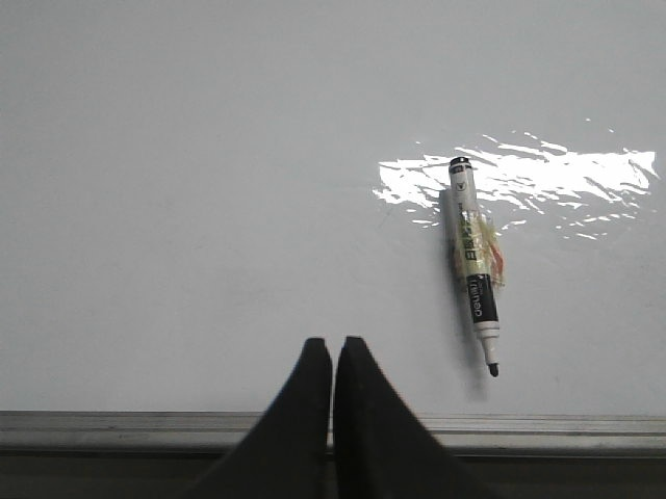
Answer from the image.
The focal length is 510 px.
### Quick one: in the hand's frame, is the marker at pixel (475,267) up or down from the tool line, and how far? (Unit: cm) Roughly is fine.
down 5 cm

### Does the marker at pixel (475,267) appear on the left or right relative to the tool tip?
right

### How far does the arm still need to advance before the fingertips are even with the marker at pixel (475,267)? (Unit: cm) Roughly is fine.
17 cm

